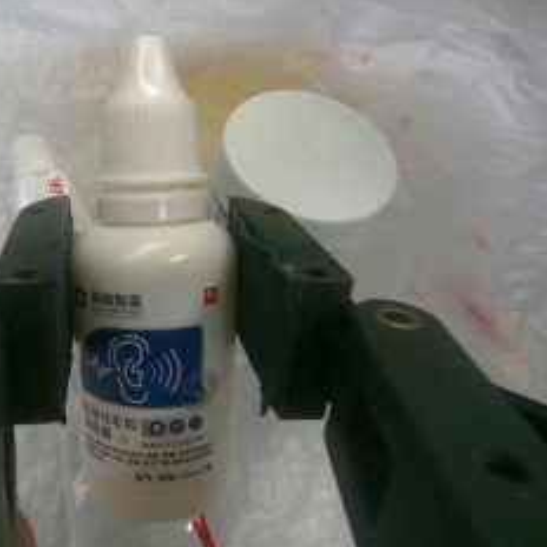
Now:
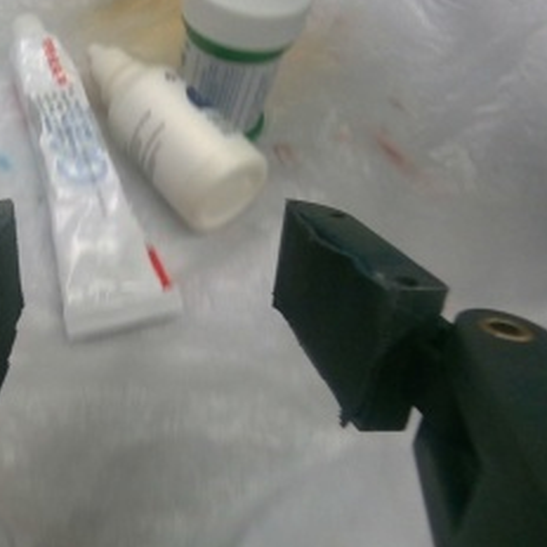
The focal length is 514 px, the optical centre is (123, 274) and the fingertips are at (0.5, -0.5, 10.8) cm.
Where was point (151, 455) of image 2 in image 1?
out of view
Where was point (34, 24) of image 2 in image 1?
[40, 157]
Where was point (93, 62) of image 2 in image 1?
[107, 208]
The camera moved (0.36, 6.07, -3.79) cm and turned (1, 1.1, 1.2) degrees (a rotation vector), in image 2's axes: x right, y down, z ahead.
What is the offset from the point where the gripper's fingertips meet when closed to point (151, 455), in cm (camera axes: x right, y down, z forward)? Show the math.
In image 1: out of view, so can't triangulate
Estimated depth ≈ 13.0 cm
Right of the camera = (x - centre x) × depth / focal length = (151 - 123) × 13.0 / 514 = 0.7 cm
Down from the camera = (y - centre y) × depth / focal length = (455 - 274) × 13.0 / 514 = 4.6 cm
Offset = (right, down, depth) - fingertips = (0.7, 4.6, 13.0) - (0.5, -0.5, 10.8) = (0.2, 5.1, 2.2) cm
Would closing now pinch that exact spot? no
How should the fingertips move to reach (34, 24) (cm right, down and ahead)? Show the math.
In image 1: (40, 157)
Lens distortion: small
With the camera's turn undone = (40, 157) rotated by (-1, -1.1, -1.2) degrees = (28, 168)
Disparity in y = 168 - 24 = 144 px
Pixels from centre = 168 - 274 = -106 px
Depth = (focal length × move down - pixels from centre × move ahead) / disparity = (514 × 6.07 - (-106) × (-3.79)) / 144 = (3119.98 - 401.74) / 144 = 2718.24 / 144 = 18.9 cm
Right of the camera = (x - centre x) × depth / focal length = (34 - 123) × 18.9 / 514 = -3.3 cm
Down from the camera = (y - centre y) × depth / focal length = (24 - 274) × 18.9 / 514 = -9.2 cm
Offset = (right, down, depth) - fingertips = (-3.3, -9.2, 18.9) - (0.5, -0.5, 10.8) = (-3.8, -8.7, 8.1) cm
Would closing now pinch that exact spot? no
